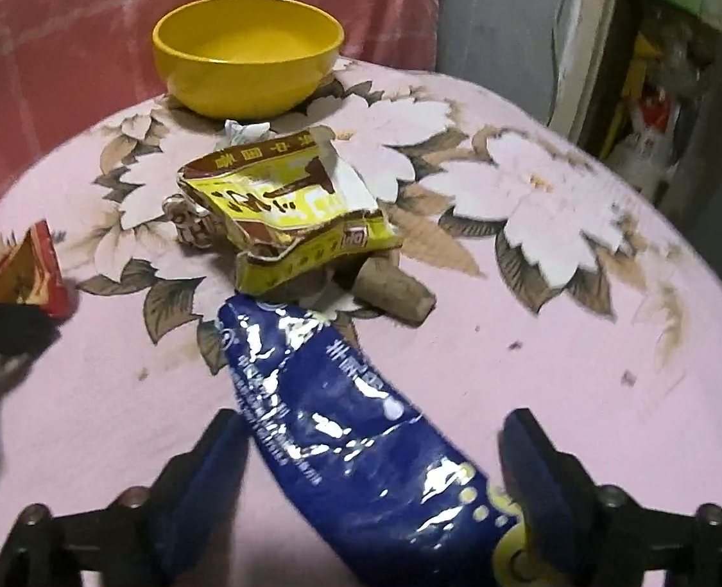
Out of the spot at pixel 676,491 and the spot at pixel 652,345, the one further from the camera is the spot at pixel 652,345.
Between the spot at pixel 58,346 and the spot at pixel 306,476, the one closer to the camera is the spot at pixel 306,476.
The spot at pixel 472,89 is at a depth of two hundred eighty-eight millimetres.
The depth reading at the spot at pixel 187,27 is two hundred thirty-eight millimetres.
